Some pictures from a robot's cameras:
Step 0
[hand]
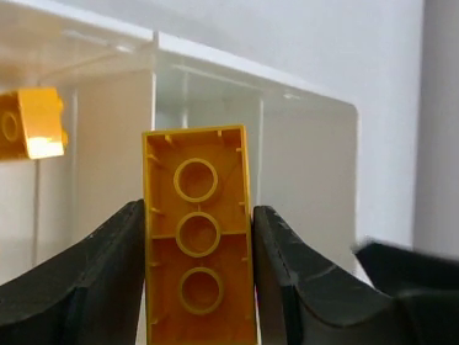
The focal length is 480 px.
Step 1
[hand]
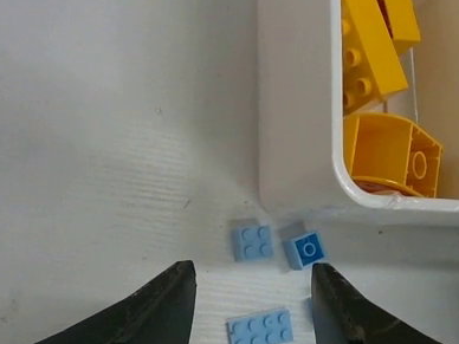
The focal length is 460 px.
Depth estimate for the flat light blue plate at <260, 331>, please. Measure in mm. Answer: 215 mm
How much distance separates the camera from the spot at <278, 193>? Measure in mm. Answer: 201 mm
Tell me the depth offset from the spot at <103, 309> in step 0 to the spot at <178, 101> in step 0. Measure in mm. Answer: 214 mm
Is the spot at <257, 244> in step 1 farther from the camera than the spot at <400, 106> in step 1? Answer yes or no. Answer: No
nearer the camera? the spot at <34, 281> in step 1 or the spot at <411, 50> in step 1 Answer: The spot at <34, 281> in step 1
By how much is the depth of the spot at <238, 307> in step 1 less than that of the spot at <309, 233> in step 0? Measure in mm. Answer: 143 mm
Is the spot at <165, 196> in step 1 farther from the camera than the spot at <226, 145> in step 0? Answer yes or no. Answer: Yes
